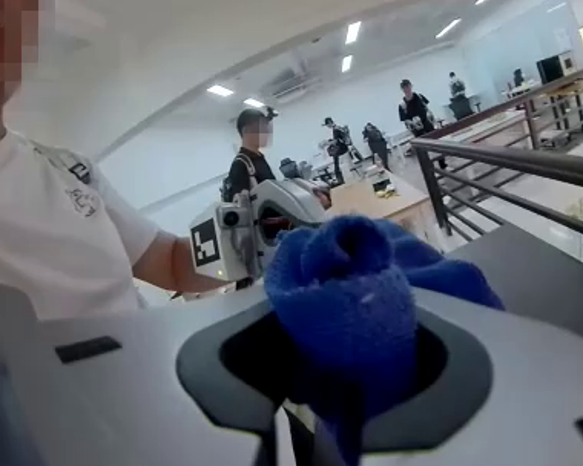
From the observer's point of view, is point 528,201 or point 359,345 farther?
point 528,201

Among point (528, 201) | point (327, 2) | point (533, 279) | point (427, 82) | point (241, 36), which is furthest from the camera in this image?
point (427, 82)

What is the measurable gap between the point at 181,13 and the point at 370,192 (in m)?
2.313

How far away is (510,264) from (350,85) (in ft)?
19.723

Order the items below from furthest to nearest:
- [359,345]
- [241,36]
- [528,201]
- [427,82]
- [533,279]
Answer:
1. [427,82]
2. [241,36]
3. [528,201]
4. [533,279]
5. [359,345]

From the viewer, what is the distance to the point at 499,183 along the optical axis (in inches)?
67.64

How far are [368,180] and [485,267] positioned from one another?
1.677 m

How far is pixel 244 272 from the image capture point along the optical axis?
0.288 m

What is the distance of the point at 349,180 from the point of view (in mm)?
2344

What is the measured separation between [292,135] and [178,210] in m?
3.441

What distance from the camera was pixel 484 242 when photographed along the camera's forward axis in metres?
0.700

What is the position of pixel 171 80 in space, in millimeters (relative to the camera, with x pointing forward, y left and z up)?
(1699, 1129, 1236)

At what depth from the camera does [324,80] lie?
5101mm

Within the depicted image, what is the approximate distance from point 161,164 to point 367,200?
13.046ft

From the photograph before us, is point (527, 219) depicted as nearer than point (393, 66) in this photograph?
Yes

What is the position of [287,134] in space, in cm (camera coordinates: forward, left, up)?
(590.9, 17.6, 262.5)

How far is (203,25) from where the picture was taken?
1.448m

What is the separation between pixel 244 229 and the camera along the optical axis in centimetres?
27.4

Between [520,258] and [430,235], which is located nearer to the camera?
[520,258]

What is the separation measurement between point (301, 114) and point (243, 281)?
619.6 cm

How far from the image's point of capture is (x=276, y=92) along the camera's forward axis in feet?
17.765

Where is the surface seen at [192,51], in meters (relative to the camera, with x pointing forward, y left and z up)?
(1.563, 0.932, 1.446)

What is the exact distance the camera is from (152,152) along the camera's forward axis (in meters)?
3.929
